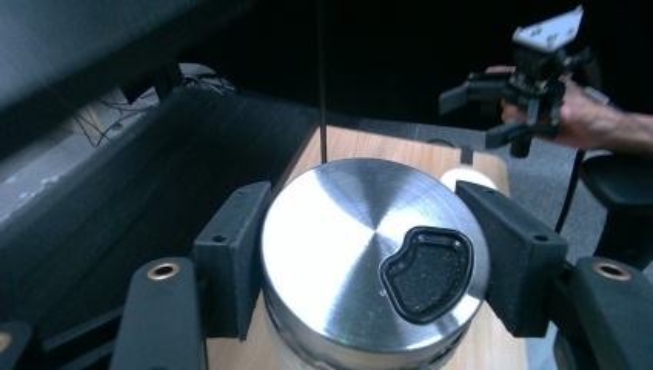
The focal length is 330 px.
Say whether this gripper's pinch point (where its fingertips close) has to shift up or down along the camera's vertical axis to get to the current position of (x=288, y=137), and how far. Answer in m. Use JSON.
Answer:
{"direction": "up", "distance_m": 0.065}

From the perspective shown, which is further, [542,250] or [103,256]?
[103,256]

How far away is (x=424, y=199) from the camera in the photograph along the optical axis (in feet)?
0.289

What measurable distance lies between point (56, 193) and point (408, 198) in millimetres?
403

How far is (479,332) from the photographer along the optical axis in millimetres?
413

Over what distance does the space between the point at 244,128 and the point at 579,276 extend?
0.413m

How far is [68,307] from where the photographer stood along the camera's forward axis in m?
0.262

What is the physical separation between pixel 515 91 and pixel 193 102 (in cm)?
50.2

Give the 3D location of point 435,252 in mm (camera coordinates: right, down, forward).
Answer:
(25, 16, 77)

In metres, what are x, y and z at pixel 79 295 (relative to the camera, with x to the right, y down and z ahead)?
(-0.201, 0.090, 0.270)

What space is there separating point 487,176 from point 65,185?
63.5cm

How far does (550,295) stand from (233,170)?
34.3 centimetres

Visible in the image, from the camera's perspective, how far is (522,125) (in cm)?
51.2

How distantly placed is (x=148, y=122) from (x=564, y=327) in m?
0.483

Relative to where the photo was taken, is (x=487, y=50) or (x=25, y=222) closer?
(x=25, y=222)

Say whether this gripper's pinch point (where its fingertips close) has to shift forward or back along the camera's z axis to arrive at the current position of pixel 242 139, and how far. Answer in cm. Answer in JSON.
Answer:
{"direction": "forward", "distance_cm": 30.5}

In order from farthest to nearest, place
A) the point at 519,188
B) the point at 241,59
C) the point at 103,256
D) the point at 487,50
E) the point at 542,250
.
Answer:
the point at 519,188, the point at 241,59, the point at 487,50, the point at 103,256, the point at 542,250

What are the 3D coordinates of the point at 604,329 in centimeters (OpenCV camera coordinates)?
(4.4, 2.3, 5.2)

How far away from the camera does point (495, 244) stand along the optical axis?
8.1cm

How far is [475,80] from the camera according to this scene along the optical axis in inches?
23.14

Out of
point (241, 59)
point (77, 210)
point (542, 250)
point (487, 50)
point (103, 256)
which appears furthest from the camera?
point (241, 59)

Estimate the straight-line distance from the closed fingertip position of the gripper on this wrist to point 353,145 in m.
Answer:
0.571

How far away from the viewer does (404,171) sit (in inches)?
3.75

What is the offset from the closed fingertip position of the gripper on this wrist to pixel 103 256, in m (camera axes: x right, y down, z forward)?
(-0.208, 0.058, 0.183)

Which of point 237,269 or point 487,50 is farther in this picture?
point 487,50

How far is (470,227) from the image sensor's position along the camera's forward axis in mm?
83

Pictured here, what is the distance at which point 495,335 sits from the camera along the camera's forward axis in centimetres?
41.1
